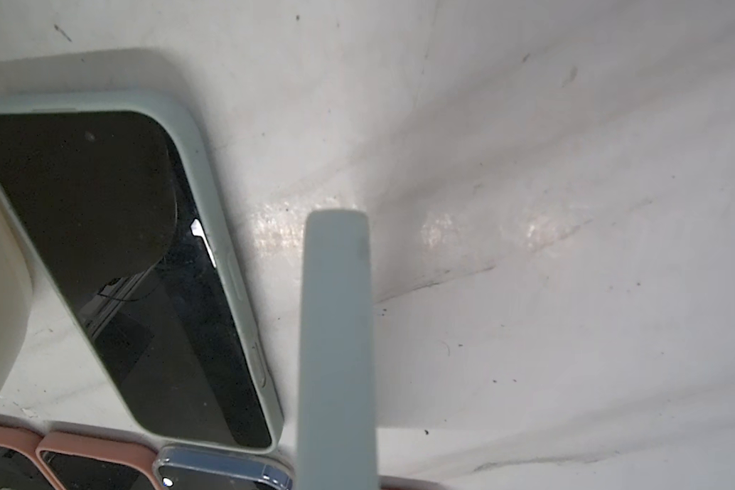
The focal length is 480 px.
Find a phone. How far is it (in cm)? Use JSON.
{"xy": [99, 167], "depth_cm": 13.9}
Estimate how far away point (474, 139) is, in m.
0.121
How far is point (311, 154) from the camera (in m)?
0.132
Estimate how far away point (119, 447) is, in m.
0.247
